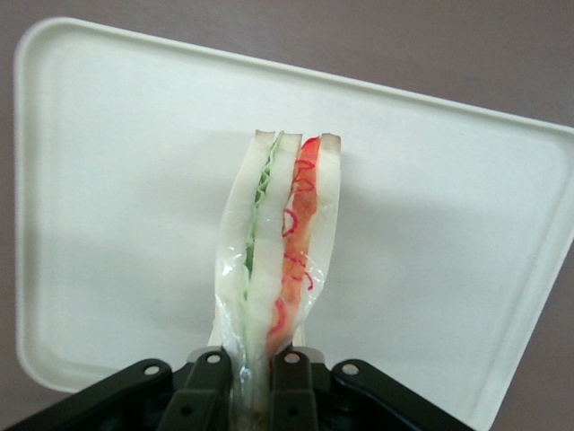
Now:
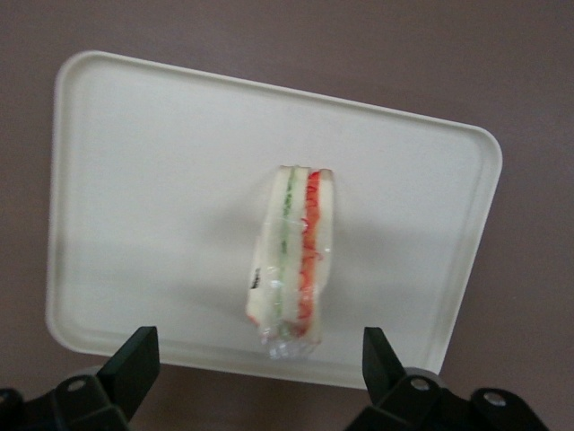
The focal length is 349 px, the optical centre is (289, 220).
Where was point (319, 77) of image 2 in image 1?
[360, 57]
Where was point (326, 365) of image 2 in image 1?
hidden
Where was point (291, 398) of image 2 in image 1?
out of view
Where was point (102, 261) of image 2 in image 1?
[83, 283]
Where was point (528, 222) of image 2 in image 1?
out of view
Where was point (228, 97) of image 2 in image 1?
[240, 81]
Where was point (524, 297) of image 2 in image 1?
out of view
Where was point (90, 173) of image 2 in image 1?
[65, 176]
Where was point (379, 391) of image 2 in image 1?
on the gripper
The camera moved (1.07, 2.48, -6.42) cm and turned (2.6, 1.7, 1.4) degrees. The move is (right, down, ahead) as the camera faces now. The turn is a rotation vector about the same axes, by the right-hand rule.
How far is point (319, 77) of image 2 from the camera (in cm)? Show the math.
In image 1: (360, 57)
Lens distortion: small
Corrected for the turn = (360, 57) rotated by (-2.6, -1.7, -1.4) degrees = (344, 75)
Shift in x = 344 − 319 = 25 px
Pixels from centre = 344 − 289 = 55 px
Depth = (focal length × move right − pixels from centre × move ahead) / shift = (349 × 1.07 − 55 × (-6.42)) / 25 = (373.43 − (-353.1)) / 25 = 726.53 / 25 = 29.1 cm
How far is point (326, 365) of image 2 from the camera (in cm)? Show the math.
In image 1: hidden, so can't triangulate
Depth by eye ≈ 34.7 cm
